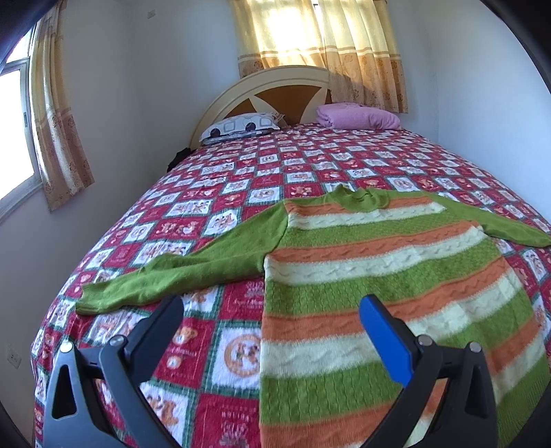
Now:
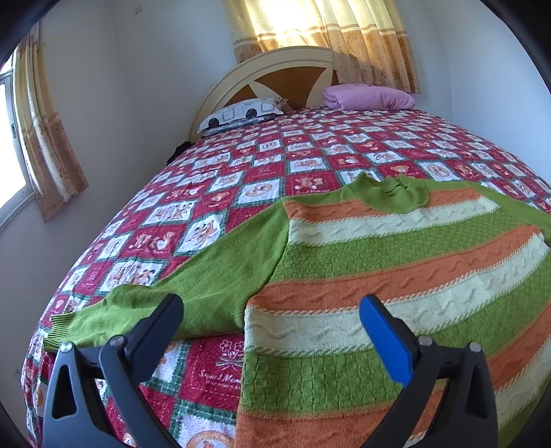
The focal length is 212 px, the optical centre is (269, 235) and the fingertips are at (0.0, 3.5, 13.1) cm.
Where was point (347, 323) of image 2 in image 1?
[325, 269]
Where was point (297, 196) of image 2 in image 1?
[293, 199]
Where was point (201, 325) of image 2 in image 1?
[234, 271]
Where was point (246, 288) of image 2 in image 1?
[262, 251]
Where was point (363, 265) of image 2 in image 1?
[336, 240]
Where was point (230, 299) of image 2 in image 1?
[252, 257]
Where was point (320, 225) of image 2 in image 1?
[309, 217]
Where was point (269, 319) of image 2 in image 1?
[279, 265]
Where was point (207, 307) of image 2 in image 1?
[237, 261]
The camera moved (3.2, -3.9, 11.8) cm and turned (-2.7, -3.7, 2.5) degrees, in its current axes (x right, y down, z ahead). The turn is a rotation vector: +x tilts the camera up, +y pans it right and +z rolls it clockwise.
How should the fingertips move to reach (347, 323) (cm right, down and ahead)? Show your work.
Same point in image 1: (325, 269)
Lens distortion: too large to triangulate
Depth ≈ 14.3 cm
Right of the camera ≈ 6.0 cm
Down from the camera ≈ 6.7 cm
Offset = (right, down, depth) − fingertips = (6.0, 6.7, 14.3) − (0.0, 3.5, 13.1) = (6.0, 3.2, 1.2) cm
Between the fingers? no
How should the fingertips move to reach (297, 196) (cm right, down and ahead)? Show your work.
Same point in image 1: (293, 199)
Lens distortion: small
Without the rotation = (293, 199) rotated by (2.7, 3.7, -2.5) degrees = (305, 187)
Shift in y = 187 − 196 = -9 px, too small to triangulate
Depth ≈ 27.8 cm
Right of the camera ≈ 3.8 cm
Down from the camera ≈ -5.2 cm
Offset = (right, down, depth) − fingertips = (3.8, -5.2, 27.8) − (0.0, 3.5, 13.1) = (3.8, -8.7, 14.7) cm
Between the fingers? no
